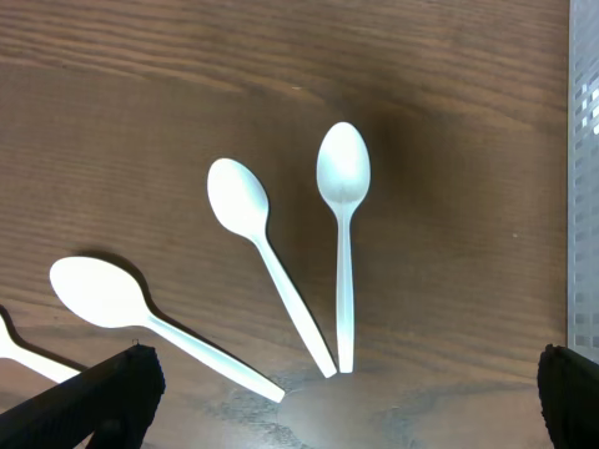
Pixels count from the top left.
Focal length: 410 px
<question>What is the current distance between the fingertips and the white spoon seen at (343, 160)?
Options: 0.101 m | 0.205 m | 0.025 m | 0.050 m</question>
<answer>0.205 m</answer>
